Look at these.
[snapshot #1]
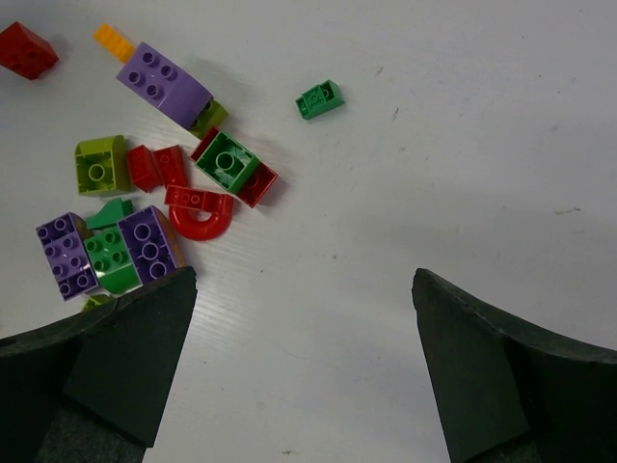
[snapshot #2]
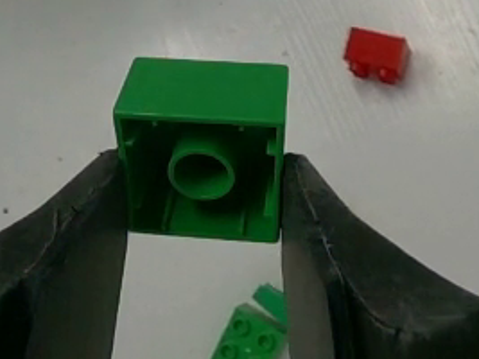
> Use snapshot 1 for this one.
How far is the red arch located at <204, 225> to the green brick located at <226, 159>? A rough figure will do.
From the red arch located at <204, 225> to the green brick located at <226, 159> it is 58 millimeters.
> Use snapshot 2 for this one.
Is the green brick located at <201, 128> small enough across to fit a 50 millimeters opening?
yes
